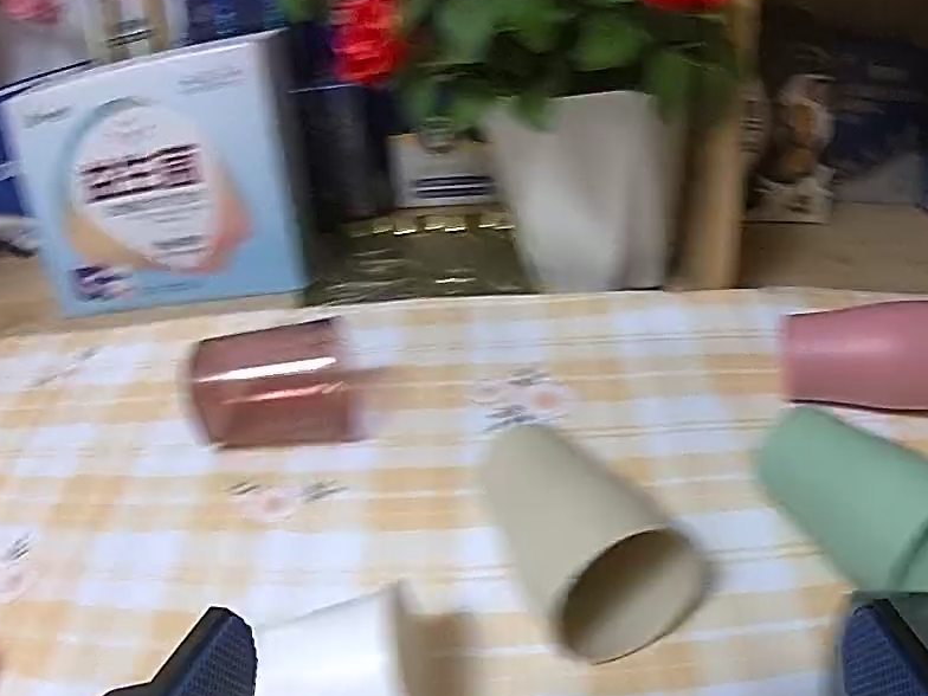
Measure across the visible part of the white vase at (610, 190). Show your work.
Physical size ≈ 13.6 cm
Edge pixels: (504, 196), (678, 187)
Apparent size = √((678 - 504)² + (196 - 187)²) = 174 px
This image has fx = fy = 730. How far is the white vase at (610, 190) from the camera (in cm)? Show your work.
Distance from the camera = focal length · physical size / apparent size = 730 · 13.6 / 174 = 57.1 cm
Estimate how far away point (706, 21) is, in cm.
42.8
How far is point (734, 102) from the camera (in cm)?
46.7
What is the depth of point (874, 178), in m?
0.789
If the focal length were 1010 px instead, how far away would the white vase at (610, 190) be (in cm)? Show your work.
Distance from the camera = focal length · physical size / apparent size = 1010 · 13.6 / 174 = 78.9 cm
